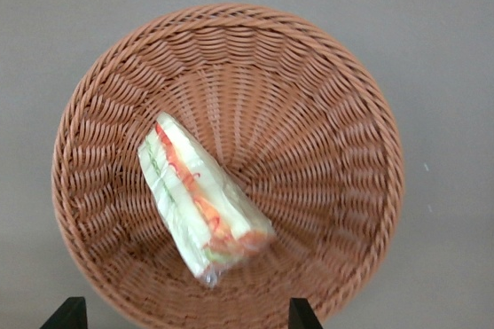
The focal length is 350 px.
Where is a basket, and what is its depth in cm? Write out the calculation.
Pixel: (108, 90)
Edges: (123, 39), (334, 313)
Span in the image = sqrt((334 - 123)^2 + (313 - 39)^2) = 346 px
Physical span: about 28.7 cm
Depth = focal length * physical span / span in the image = 350 * 28.7 / 346 = 29.0 cm
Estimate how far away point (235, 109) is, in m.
0.314
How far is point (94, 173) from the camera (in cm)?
31.4
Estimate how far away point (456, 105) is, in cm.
32.0
